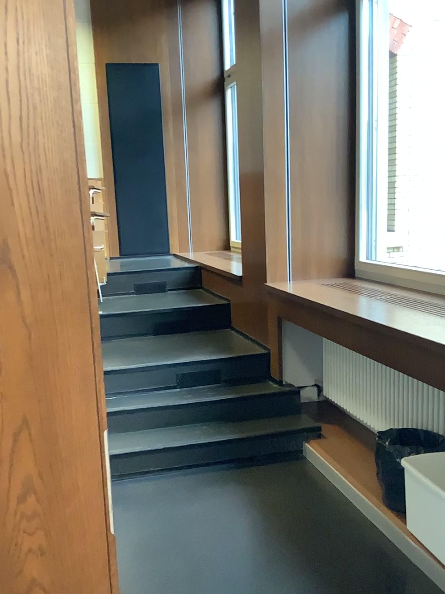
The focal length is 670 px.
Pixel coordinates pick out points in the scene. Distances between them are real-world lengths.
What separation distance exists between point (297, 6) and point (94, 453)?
3.76m

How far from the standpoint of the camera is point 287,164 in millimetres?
4431

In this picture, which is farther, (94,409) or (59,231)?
(94,409)

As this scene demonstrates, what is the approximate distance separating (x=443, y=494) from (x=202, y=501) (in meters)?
1.30

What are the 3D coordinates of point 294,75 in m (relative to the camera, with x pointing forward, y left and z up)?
(4.39, -0.46, 1.41)

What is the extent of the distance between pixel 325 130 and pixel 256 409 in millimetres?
1864

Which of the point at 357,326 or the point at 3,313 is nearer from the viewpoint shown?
the point at 3,313

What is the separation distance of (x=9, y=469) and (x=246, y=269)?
137 inches

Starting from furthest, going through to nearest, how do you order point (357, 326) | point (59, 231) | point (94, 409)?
point (357, 326) > point (94, 409) > point (59, 231)

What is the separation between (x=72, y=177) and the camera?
117cm

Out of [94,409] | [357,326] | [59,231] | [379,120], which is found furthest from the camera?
[379,120]

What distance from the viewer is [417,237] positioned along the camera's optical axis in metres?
4.82

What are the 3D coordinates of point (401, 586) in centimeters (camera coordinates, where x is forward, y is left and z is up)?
(260, -70, -113)

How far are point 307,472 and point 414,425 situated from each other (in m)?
0.71

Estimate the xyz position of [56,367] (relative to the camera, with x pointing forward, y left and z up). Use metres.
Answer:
(1.23, 0.30, -0.13)

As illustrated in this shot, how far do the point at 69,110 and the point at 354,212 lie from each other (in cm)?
358

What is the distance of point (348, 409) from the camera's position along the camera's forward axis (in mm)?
4286

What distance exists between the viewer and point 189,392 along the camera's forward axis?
432cm

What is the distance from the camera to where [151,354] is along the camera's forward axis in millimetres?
4817

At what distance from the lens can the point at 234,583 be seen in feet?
8.68

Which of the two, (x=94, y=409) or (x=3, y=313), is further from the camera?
(x=94, y=409)

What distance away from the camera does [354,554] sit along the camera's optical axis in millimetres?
2839

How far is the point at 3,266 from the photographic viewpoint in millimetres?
1176
